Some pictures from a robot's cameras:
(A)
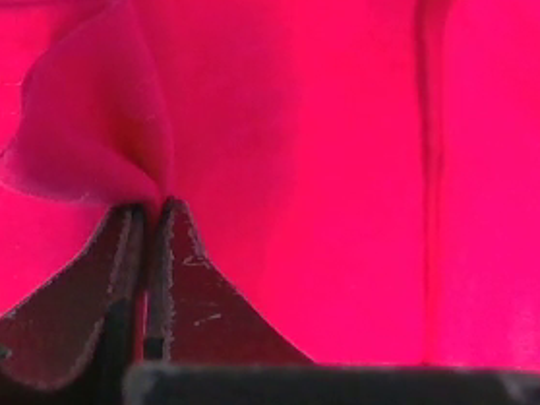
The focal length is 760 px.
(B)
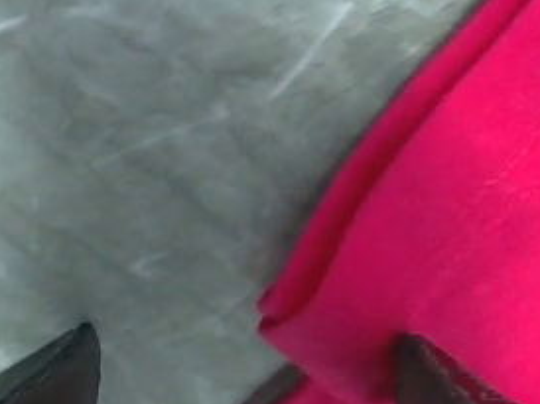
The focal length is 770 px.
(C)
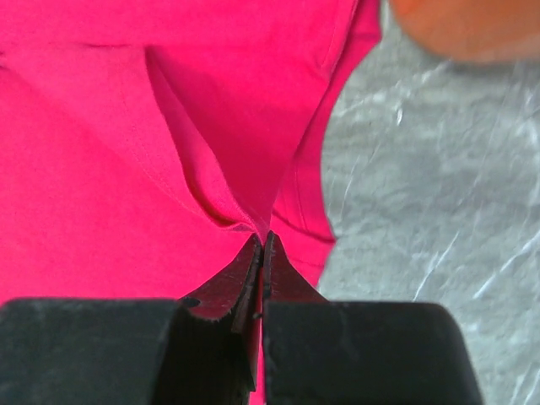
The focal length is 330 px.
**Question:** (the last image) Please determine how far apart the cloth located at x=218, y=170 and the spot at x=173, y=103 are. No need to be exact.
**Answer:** 57 mm

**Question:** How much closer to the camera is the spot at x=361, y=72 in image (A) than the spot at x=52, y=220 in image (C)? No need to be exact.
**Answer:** 51 mm

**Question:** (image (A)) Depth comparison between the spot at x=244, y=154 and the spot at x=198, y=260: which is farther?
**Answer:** The spot at x=244, y=154

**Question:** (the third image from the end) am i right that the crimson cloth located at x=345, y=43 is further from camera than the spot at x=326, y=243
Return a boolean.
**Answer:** False

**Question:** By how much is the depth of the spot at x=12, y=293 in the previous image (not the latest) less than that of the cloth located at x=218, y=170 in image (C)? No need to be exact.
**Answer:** 75 mm

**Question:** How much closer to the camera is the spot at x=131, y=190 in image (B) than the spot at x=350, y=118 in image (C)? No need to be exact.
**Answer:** 99 mm

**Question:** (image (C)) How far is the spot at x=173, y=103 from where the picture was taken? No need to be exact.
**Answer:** 227 mm

